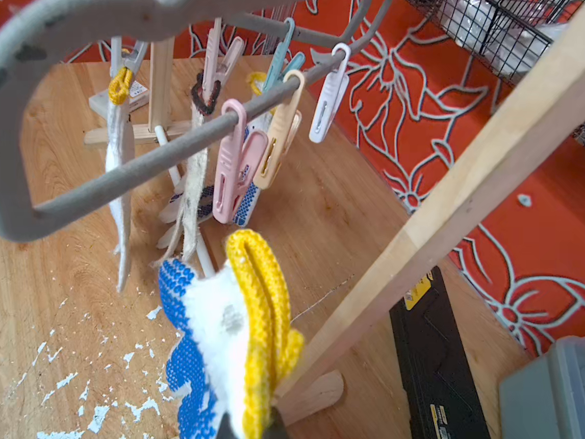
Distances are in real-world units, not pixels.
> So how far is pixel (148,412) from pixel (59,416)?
8 cm
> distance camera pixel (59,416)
29 cm
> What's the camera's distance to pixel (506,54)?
39 cm
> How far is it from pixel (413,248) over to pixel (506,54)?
34 cm
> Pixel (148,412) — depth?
32 cm
